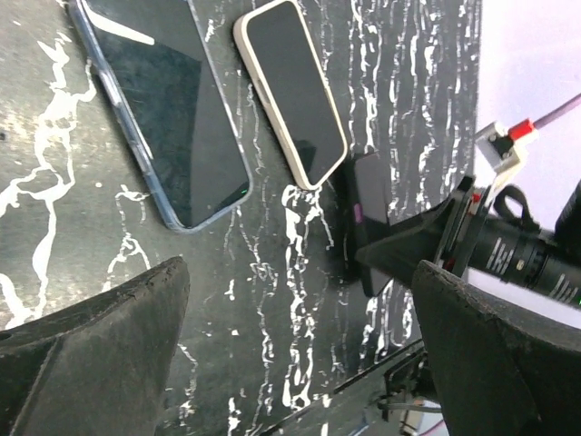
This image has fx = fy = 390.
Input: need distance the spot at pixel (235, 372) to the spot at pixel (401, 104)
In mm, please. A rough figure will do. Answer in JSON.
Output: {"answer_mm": 376}
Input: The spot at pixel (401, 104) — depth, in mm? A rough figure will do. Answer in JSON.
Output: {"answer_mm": 498}
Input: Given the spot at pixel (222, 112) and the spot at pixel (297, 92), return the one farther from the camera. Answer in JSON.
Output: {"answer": "spot at pixel (297, 92)"}
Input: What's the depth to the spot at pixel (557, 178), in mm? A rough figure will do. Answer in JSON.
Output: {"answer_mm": 679}
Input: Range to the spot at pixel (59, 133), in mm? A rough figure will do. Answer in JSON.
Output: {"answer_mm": 208}
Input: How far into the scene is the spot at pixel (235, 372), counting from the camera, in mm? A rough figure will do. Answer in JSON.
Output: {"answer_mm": 310}
